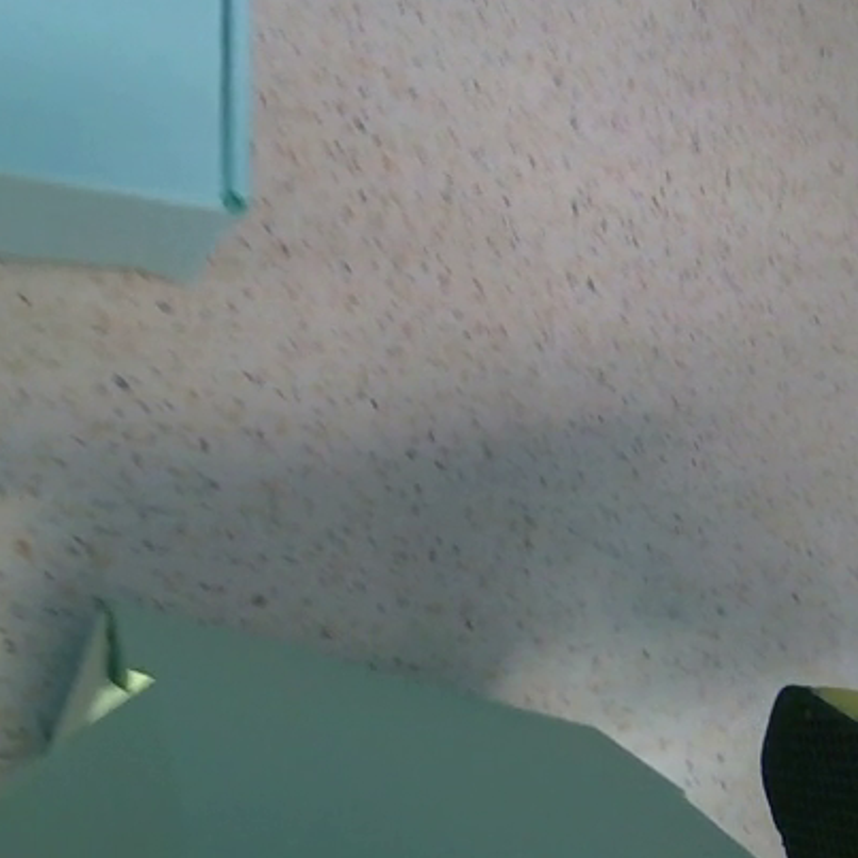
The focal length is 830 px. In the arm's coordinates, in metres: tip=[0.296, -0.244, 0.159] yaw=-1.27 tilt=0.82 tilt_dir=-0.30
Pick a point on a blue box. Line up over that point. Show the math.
Blue box: pixel (18, 84)
Where the gripper would land: (93, 638)
Gap right in the image ~ -0.031 m
Gap up in the image ~ 0.127 m
Image right, in the arm's axes = (cos(yaw), sin(yaw)) = (cos(-1.27), sin(-1.27)) = (0.296, -0.955)
Image up, in the arm's axes = (-sin(yaw), cos(yaw)) = (0.955, 0.296)
Move = gap right * image right + gap up * image up = -0.031 * (0.296, -0.955) + 0.127 * (0.955, 0.296) = (0.112, 0.067) m
Target = tip + move = (0.296, -0.244) + (0.112, 0.067) = (0.408, -0.177) m
Distance to move = sqrt(0.112**2 + 0.067**2) = 0.131 m
Lined up before the move (within 0.02 m)? 0.131 >= 0.02, so no
